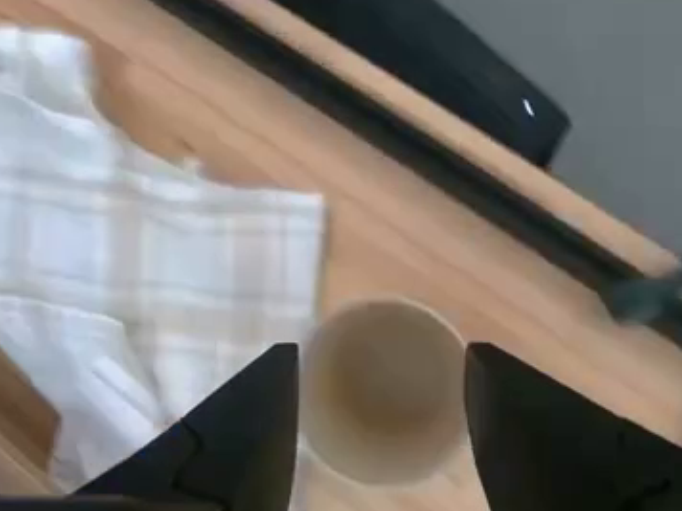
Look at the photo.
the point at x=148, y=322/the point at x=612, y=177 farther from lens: The point at x=612, y=177.
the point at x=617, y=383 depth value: 0.36 m.
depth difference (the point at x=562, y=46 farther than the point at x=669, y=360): 0.87 m.
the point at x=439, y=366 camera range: 0.27 m.
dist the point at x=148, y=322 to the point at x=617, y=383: 0.27 m.
